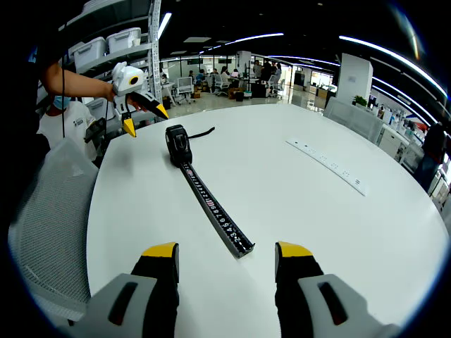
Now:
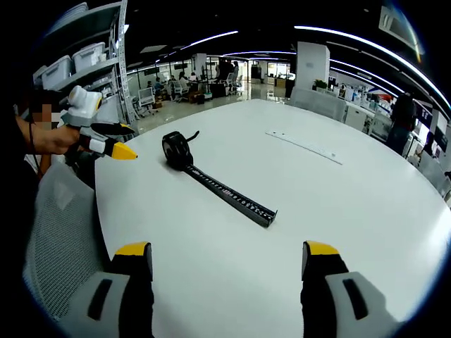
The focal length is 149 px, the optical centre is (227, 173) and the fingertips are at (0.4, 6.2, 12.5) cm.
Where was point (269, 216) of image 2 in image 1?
[244, 247]
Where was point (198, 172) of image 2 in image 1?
[192, 172]
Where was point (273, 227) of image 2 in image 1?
[246, 259]
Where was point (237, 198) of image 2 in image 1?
[217, 213]
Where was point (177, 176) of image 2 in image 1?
[172, 172]
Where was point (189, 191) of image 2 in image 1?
[177, 191]
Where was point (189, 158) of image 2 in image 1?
[187, 155]
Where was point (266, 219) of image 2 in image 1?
[238, 249]
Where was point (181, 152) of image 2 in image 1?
[178, 147]
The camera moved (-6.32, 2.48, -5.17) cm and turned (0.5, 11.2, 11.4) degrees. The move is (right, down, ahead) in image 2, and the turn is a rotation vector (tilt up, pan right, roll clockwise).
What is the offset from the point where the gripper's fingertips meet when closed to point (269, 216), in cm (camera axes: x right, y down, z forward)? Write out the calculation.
Same point in image 1: (244, 247)
Lens distortion: small
Corrected for the turn = (244, 247) rotated by (-0.5, -11.2, -11.4) degrees = (229, 246)
Disparity in x = 229 - 269 = -40 px
Pixels from centre = 229 - 227 = 2 px
Depth = (focal length · move right - pixels from centre · move ahead) / disparity = (149 · (-6.32) - 2 · (-5.17)) / (-40) = (-941.68 - (-10.34)) / (-40) = -931.34 / (-40) = 23.3 cm
Right of the camera ≈ 7.0 cm
Down from the camera ≈ 7.2 cm
From the fingertips = (right, down, depth) - fingertips = (7.0, 7.2, 23.3) - (0.4, 6.2, 12.5) = (6.6, 1.0, 10.8) cm
Is that point where the fingertips would close? no
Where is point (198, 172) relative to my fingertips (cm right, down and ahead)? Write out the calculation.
Same point in image 1: (192, 172)
Lens distortion: small
Corrected for the turn = (192, 172) rotated by (-0.5, -11.2, -11.4) degrees = (160, 184)
Disparity in x = 160 - 198 = -38 px
Pixels from centre = 160 - 227 = -67 px
Depth = (focal length · move right - pixels from centre · move ahead) / disparity = (149 · (-6.32) - (-67) · (-5.17)) / (-38) = (-941.68 - 346.39) / (-38) = -1288.07 / (-38) = 33.9 cm
Right of the camera ≈ -6.8 cm
Down from the camera ≈ -0.3 cm
From the fingertips = (right, down, depth) - fingertips = (-6.8, -0.3, 33.9) - (0.4, 6.2, 12.5) = (-7.2, -6.5, 21.4) cm
Is that point where the fingertips would close? no
